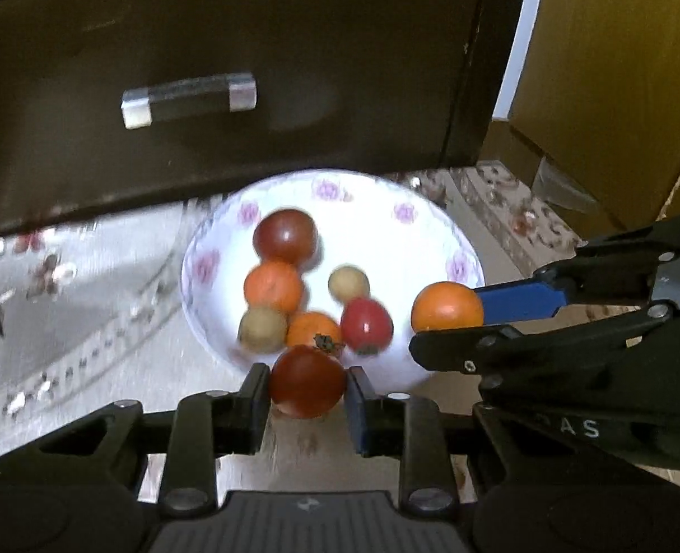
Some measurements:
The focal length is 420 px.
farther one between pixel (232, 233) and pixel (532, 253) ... Pixel (532, 253).
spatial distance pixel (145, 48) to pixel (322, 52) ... 0.121 metres.
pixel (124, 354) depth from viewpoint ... 0.221 metres.
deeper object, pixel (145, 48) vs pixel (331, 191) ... Pixel (331, 191).
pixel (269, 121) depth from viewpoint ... 0.291 metres.
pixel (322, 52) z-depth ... 0.264 metres.
